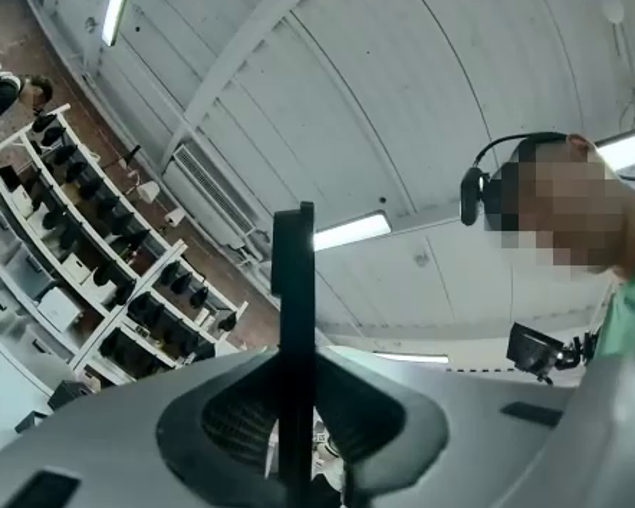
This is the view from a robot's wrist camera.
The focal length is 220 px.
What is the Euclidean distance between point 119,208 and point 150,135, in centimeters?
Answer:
155.3cm
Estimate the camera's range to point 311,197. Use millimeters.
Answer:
2265mm
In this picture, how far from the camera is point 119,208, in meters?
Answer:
1.660m
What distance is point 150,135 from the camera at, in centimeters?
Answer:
237.7cm
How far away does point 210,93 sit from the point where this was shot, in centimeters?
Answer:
159.1cm
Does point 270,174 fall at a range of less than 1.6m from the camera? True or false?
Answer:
false
